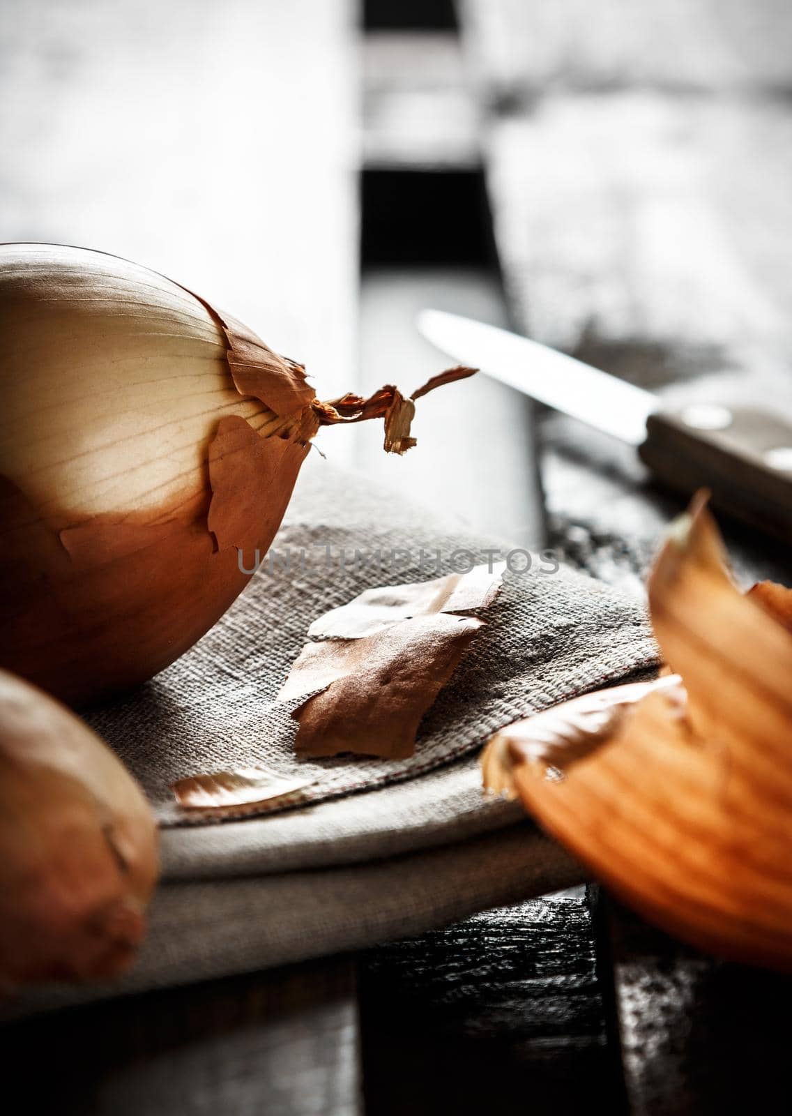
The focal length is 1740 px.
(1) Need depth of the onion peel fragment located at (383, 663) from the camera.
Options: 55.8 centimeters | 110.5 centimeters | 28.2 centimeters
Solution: 28.2 centimeters
